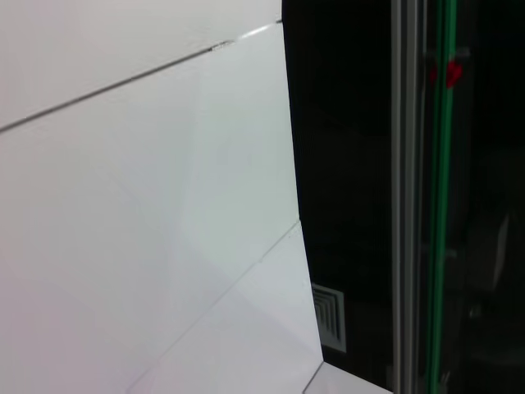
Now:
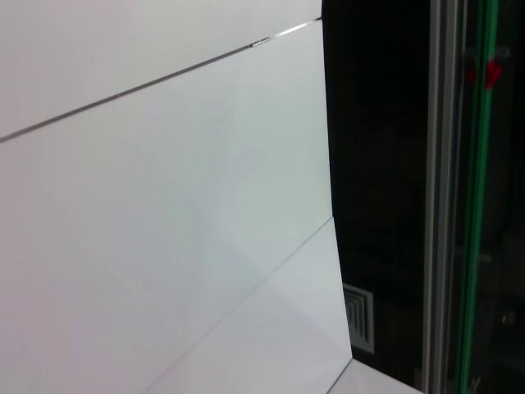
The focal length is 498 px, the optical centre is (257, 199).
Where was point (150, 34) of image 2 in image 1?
[102, 38]
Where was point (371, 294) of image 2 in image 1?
[341, 293]
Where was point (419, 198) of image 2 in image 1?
[386, 197]
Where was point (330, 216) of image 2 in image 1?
[297, 220]
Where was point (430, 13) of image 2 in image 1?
[391, 15]
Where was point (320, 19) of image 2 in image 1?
[280, 22]
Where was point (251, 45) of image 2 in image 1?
[210, 49]
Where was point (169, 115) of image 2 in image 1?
[125, 122]
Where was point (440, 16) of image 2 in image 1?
[401, 18]
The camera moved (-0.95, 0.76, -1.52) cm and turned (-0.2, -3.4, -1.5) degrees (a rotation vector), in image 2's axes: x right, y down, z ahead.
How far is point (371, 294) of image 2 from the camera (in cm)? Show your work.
In image 1: (341, 293)
Lens distortion: small
With the camera's turn undone = (341, 293) rotated by (0.2, 3.4, 1.5) degrees = (369, 295)
Shift in x = 369 − 371 = -2 px, too small to triangulate
Depth by eye ≈ 298.7 cm
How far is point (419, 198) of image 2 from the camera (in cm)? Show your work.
In image 1: (386, 197)
Lens distortion: small
With the camera's turn undone = (386, 197) rotated by (0.2, 3.4, 1.5) degrees = (418, 199)
Shift in x = 418 − 419 = -1 px, too small to triangulate
Depth by eye ≈ 249.1 cm
